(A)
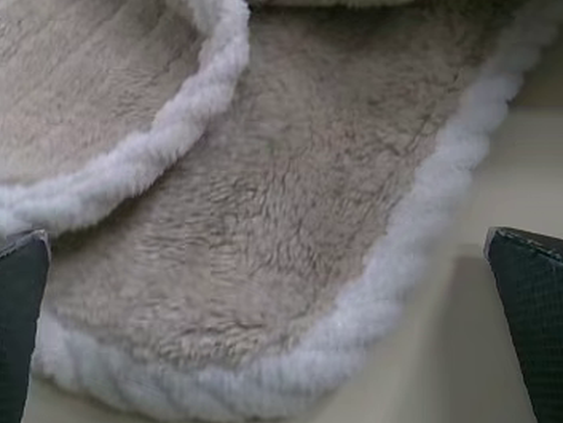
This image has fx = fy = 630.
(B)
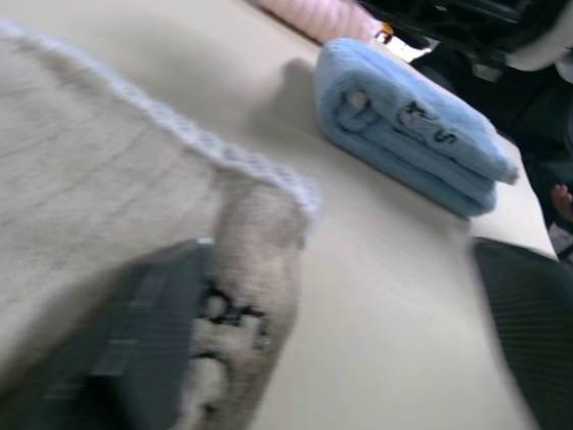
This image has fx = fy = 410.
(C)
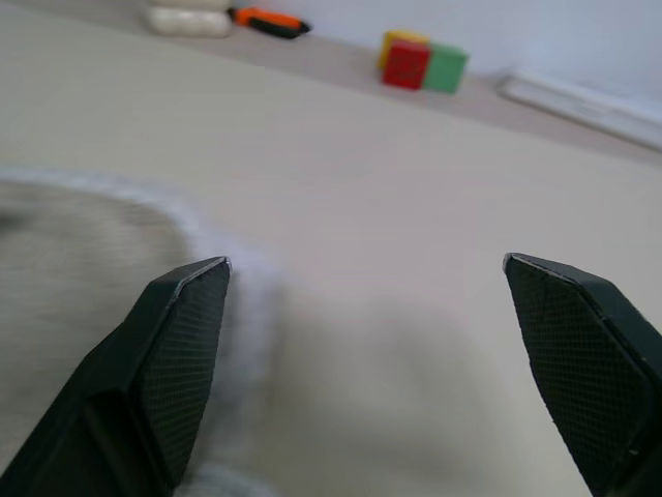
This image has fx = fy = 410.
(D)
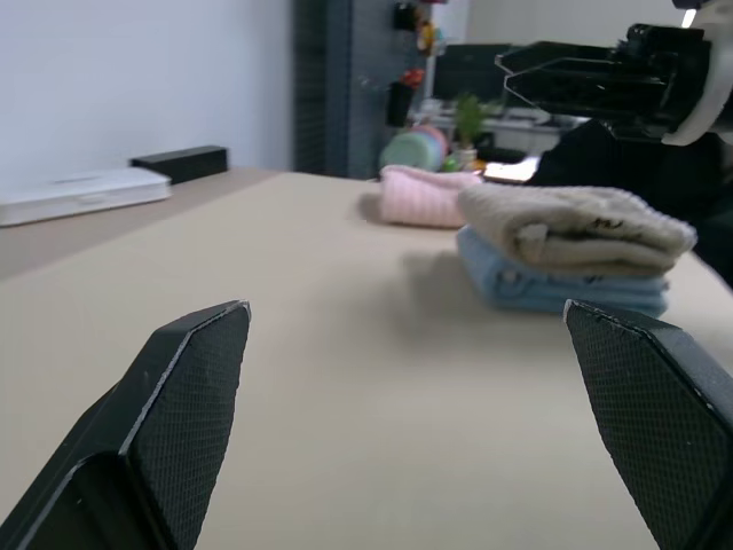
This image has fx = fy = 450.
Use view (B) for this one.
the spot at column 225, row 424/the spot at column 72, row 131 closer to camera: the spot at column 225, row 424
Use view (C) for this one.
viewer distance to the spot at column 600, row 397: 6.6 centimeters
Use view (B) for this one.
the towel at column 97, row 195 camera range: 10.6 centimeters
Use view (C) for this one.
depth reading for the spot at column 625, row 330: 6.4 centimeters
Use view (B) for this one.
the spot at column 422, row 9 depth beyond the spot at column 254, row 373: 3.5 centimeters
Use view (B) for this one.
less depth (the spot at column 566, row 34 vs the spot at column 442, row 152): the spot at column 566, row 34
